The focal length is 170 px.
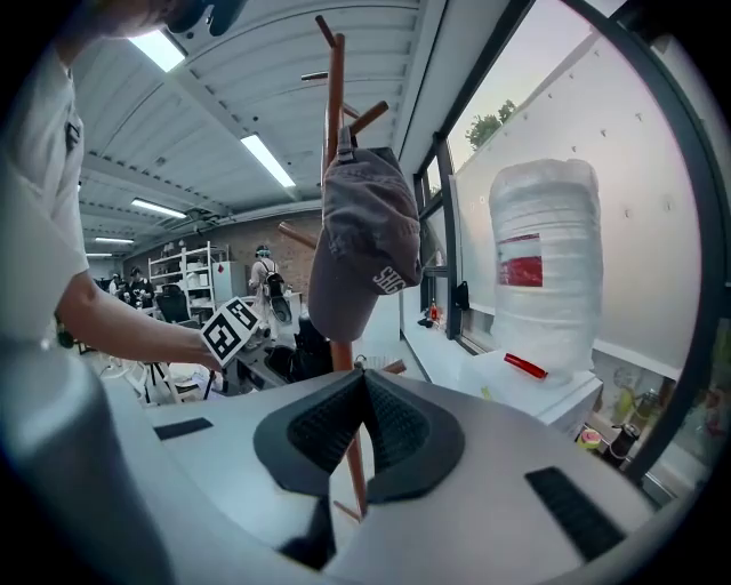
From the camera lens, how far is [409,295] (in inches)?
104.41

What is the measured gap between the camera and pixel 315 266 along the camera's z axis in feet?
0.611

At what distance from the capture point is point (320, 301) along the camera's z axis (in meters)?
0.198

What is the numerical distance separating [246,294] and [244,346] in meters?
4.288

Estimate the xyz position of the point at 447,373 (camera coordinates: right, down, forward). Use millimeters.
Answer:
(636, 663, 1207)

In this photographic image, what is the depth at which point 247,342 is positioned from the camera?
0.758ft

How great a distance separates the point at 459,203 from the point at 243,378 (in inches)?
75.69

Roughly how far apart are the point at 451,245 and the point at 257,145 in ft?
7.518

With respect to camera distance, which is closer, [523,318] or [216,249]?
[523,318]

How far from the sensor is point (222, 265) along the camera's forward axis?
3.069 m

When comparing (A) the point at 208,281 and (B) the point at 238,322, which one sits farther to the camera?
(A) the point at 208,281

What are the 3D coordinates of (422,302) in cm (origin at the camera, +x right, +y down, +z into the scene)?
(89.1, 21.6, 267.5)

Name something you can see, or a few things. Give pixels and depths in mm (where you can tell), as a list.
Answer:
- pole (334, 125)
- large bottle (543, 275)
- cap (366, 241): 167 mm

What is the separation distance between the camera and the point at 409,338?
2.362 metres

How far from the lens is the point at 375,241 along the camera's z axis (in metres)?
0.164

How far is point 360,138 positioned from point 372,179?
258.4 centimetres

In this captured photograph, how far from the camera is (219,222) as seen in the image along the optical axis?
329.9cm

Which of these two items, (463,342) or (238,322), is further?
(463,342)
